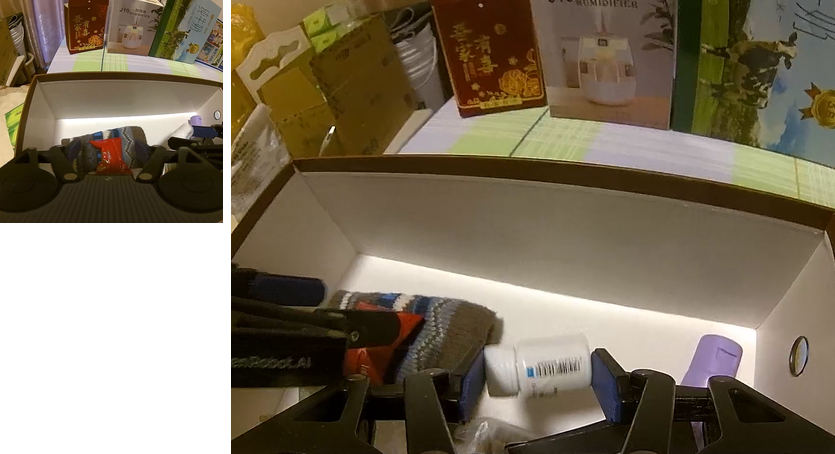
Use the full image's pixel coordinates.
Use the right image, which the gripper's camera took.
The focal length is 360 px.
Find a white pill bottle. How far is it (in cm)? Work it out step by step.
Location: (540, 365)
Edges: (534, 338), (541, 396)
Span in the image = sqrt((541 - 534)^2 + (396 - 338)^2) = 58 px
True span ≈ 2.3 cm
Distance = focal length * true span / span in the image = 360 * 2.3 / 58 = 14.3 cm
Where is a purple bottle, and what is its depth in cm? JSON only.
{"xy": [714, 361], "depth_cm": 17.5}
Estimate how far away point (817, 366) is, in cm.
11.3
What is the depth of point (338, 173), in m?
0.203
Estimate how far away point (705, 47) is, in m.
0.245
